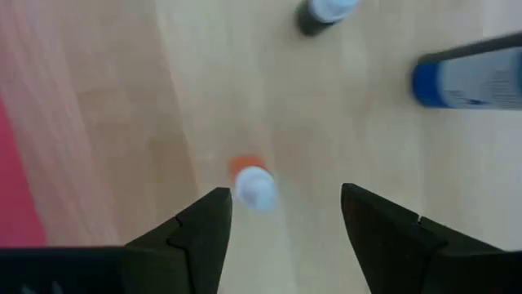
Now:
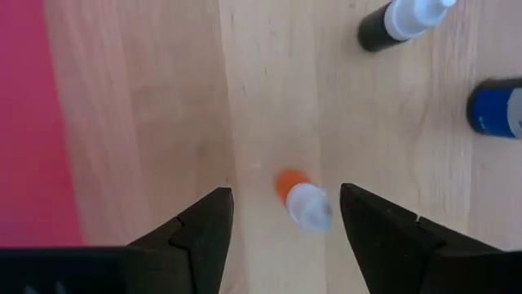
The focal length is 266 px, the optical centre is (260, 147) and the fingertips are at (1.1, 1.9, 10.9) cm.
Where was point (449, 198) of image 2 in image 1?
[402, 173]
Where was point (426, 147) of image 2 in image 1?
[376, 125]
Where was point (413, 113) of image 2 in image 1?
[358, 93]
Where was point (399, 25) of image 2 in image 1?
[322, 9]
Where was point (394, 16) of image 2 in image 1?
[316, 1]
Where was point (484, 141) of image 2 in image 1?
[429, 114]
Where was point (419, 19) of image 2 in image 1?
[338, 2]
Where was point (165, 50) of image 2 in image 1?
[105, 52]
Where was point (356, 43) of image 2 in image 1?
[294, 28]
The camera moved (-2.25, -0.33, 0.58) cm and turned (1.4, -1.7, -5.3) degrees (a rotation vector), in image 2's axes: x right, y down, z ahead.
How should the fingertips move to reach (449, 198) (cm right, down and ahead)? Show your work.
Same point in image 1: (402, 173)
Lens distortion: small
Without the rotation = (402, 173) rotated by (-1.4, 1.7, 5.3) degrees = (409, 194)
Parallax in x = 409 − 449 = -40 px
Pixels from centre = 409 − 260 = 149 px
Depth = (focal length × move right − pixels from centre × move ahead) / parallax = (266 × (-2.25) − 149 × 0.58) / (-40) = (-598.5 − 86.42) / (-40) = -684.92 / (-40) = 17.1 cm
Right of the camera ≈ 12.4 cm
Down from the camera ≈ 3.3 cm
Offset = (right, down, depth) − fingertips = (12.4, 3.3, 17.1) − (1.1, 1.9, 10.9) = (11.3, 1.4, 6.2) cm
Between the fingers? no
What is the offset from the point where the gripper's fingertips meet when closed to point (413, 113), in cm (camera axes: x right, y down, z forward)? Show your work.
Same point in image 1: (358, 93)
Lens distortion: small
Without the rotation = (358, 93) rotated by (-1.4, 1.7, 5.3) degrees = (371, 109)
Parallax in x = 371 − 413 = -42 px
Pixels from centre = 371 − 260 = 111 px
Depth = (focal length × move right − pixels from centre × move ahead) / parallax = (266 × (-2.25) − 111 × 0.58) / (-42) = (-598.5 − 64.38) / (-42) = -662.88 / (-42) = 15.8 cm
Right of the camera = (x − centre x) × depth / focal length = (413 − 260) × 15.8 / 266 = 9.1 cm
Down from the camera = (y − centre y) × depth / focal length = (113 − 147) × 15.8 / 266 = -2.0 cm
Offset = (right, down, depth) − fingertips = (9.1, -2.0, 15.8) − (1.1, 1.9, 10.9) = (8.0, -3.9, 4.9) cm
Between the fingers? no
